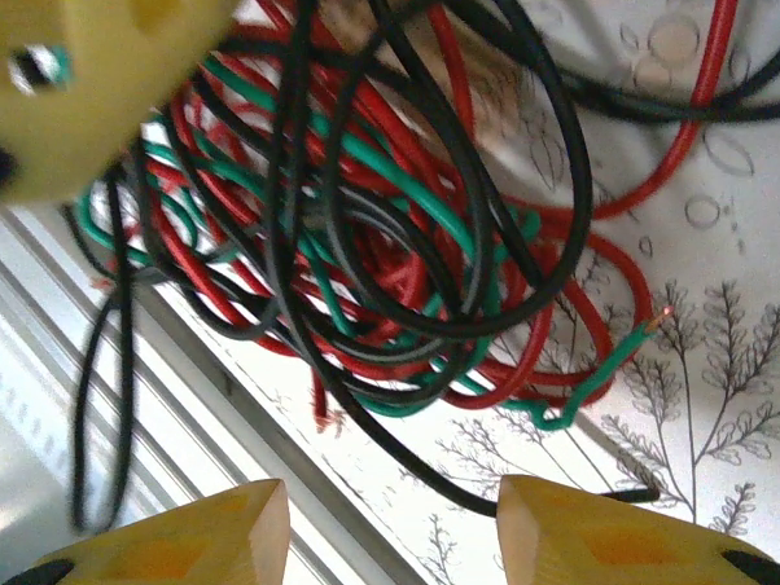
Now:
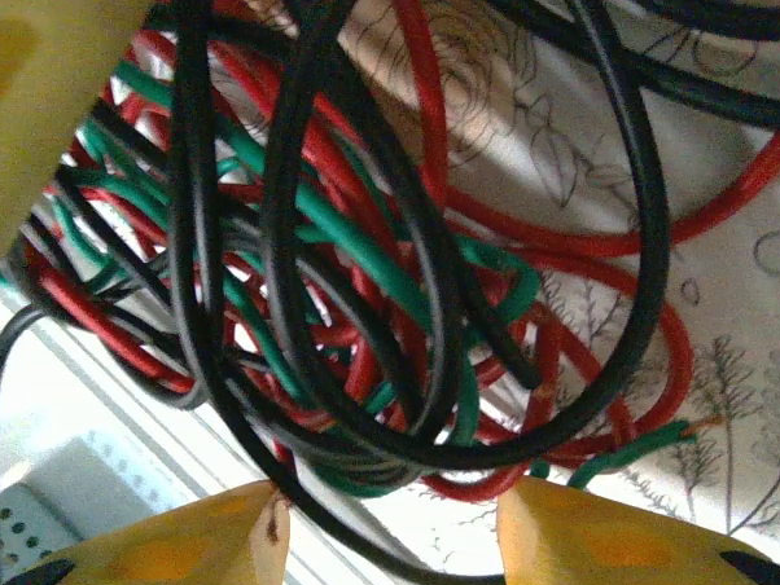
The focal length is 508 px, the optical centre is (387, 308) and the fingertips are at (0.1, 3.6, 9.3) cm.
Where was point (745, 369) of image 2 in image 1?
[689, 305]
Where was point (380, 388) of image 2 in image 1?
[431, 299]
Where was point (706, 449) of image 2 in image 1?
[669, 383]
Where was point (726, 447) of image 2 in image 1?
[683, 378]
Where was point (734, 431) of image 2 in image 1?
[687, 363]
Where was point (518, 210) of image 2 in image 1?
[522, 195]
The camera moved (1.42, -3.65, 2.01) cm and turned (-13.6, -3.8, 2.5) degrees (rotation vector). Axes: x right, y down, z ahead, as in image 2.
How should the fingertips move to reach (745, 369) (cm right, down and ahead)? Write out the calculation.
In image 1: (689, 305)
Lens distortion: small
Without the rotation = (689, 305) rotated by (13.6, 3.8, -2.5) degrees = (745, 164)
Disparity in y = 164 - 369 = -205 px
Pixels from centre = 164 - 308 = -144 px
Depth = (focal length * move down - pixels from centre * move ahead) / disparity = (508 * (-3.65) - (-144) * 2.01) / (-205) = (-1854.2 - (-289.44)) / (-205) = -1564.76 / (-205) = 7.6 cm
Right of the camera = (x - centre x) * depth / focal length = (745 - 387) * 7.6 / 508 = 5.4 cm
Down from the camera = (y - centre y) * depth / focal length = (369 - 308) * 7.6 / 508 = 0.9 cm
Offset = (right, down, depth) - fingertips = (5.4, 0.9, 7.6) - (0.1, 3.6, 9.3) = (5.3, -2.7, -1.7) cm
Is that point where the fingertips would close? no
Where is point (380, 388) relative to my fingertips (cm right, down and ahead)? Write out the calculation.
In image 1: (431, 299)
Lens distortion: small
Without the rotation = (431, 299) rotated by (13.6, 3.8, -2.5) degrees = (464, 172)
Disparity in y = 172 - 388 = -216 px
Pixels from centre = 172 - 308 = -136 px
Depth = (focal length * move down - pixels from centre * move ahead) / disparity = (508 * (-3.65) - (-136) * 2.01) / (-216) = (-1854.2 - (-273.36)) / (-216) = -1580.84 / (-216) = 7.3 cm
Right of the camera = (x - centre x) * depth / focal length = (380 - 387) * 7.3 / 508 = -0.1 cm
Down from the camera = (y - centre y) * depth / focal length = (388 - 308) * 7.3 / 508 = 1.1 cm
Offset = (right, down, depth) - fingertips = (-0.1, 1.1, 7.3) - (0.1, 3.6, 9.3) = (-0.2, -2.5, -2.0) cm
Is that point where the fingertips would close? no
